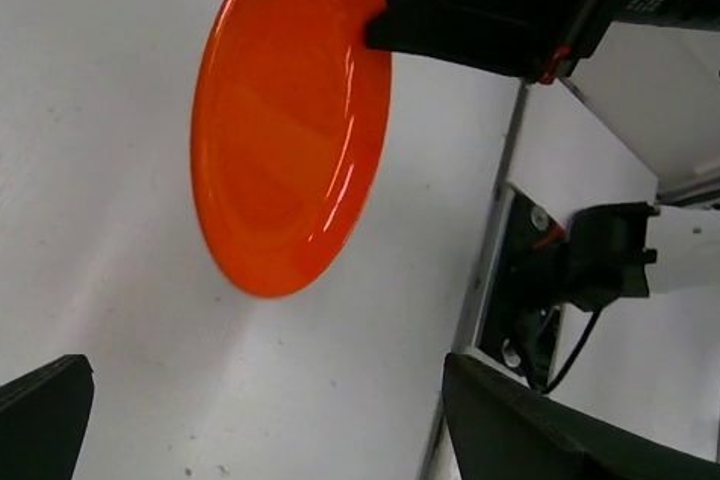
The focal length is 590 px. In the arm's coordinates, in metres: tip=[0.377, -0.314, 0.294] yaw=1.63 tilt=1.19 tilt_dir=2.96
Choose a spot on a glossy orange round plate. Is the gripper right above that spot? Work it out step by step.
Glossy orange round plate: pixel (292, 90)
Going straight down, the gripper lands at: (60, 414)
Offset right in the image ≈ 0.044 m
Offset up in the image ≈ 0.125 m
Image right, in the arm's axes = (cos(yaw), sin(yaw)) = (cos(1.63), sin(1.63)) = (-0.059, 0.998)
Image up, in the arm's axes = (-sin(yaw), cos(yaw)) = (-0.998, -0.059)
Move = offset right · image right + offset up · image up = 0.044 · (-0.059, 0.998) + 0.125 · (-0.998, -0.059) = (-0.127, 0.037) m
Goal = tip + move = (0.377, -0.314) + (-0.127, 0.037) = (0.250, -0.277) m
Length of the move = √((-0.127)² + 0.037²) = 0.132 m
Lined up (within 0.02 m)? 0.132 ≥ 0.02, so no
